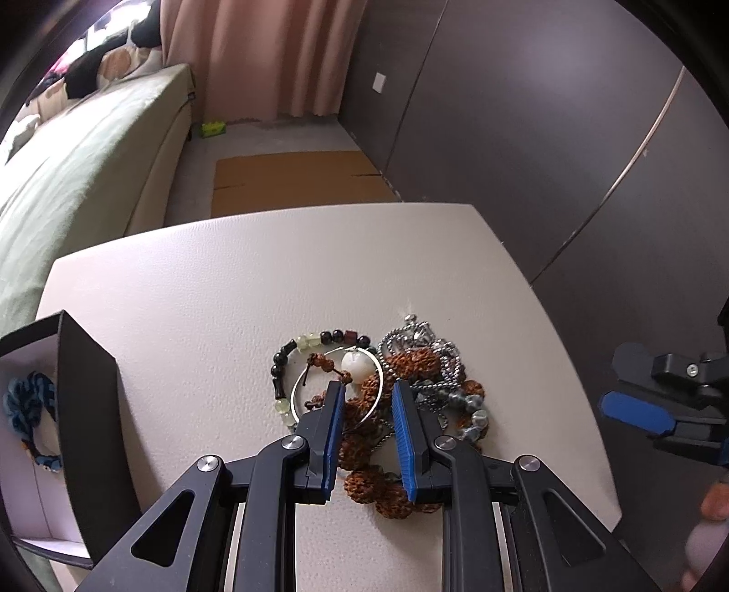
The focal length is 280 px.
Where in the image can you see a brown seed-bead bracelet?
(365, 483)

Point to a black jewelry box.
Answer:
[87,410]

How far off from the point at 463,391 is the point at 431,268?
10.1cm

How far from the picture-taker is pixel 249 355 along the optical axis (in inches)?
5.66

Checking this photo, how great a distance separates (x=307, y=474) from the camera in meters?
0.07

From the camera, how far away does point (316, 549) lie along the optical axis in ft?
0.32

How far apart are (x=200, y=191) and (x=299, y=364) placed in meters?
0.98

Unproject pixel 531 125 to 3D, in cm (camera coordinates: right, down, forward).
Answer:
(35.4, -41.2, 42.4)

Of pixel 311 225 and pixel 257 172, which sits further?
pixel 257 172

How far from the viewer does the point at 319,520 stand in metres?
0.11

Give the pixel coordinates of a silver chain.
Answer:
(424, 342)

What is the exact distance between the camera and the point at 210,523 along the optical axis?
45 millimetres

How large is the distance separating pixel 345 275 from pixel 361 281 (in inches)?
0.44

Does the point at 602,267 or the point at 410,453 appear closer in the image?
the point at 410,453

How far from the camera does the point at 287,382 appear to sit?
0.14 metres

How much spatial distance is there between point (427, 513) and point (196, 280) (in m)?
0.20

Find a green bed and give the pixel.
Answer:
(69, 182)

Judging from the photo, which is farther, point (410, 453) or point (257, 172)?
point (257, 172)

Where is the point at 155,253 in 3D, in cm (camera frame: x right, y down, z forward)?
(-15.5, -4.6, 15.9)

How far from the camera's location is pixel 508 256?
0.782 ft

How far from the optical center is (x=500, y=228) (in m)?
0.60

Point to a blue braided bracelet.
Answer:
[28,401]

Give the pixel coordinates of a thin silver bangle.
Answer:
(380, 388)
